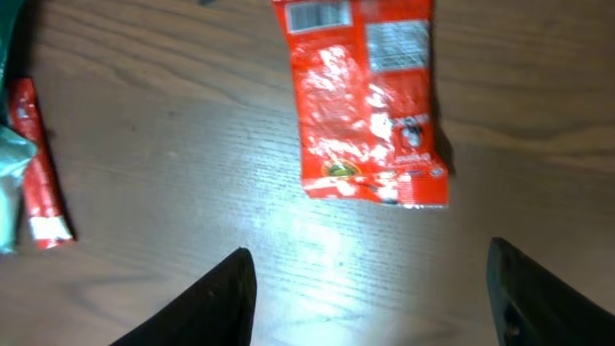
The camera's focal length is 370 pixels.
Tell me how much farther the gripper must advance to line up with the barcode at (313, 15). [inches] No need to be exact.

8 inches.

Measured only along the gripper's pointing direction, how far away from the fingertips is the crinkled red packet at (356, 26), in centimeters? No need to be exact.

19 centimeters.

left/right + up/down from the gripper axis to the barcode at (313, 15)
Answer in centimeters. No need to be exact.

Left 3 centimeters, up 4 centimeters.

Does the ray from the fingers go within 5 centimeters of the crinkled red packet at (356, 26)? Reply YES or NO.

YES.

